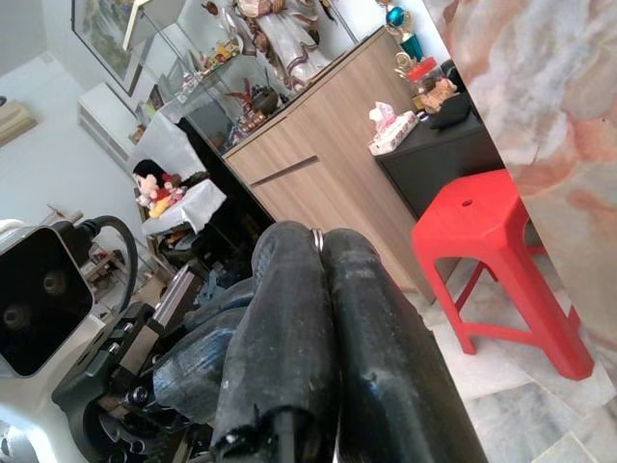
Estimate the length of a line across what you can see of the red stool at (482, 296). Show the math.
Actual span ≈ 22.9 cm
Edge pixels: (446, 314), (538, 270)
Span in the image = √((538 - 446)² + (314 - 270)²) = 102 px
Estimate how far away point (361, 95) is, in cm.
107.7
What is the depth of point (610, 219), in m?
0.292
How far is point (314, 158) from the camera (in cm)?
106.1
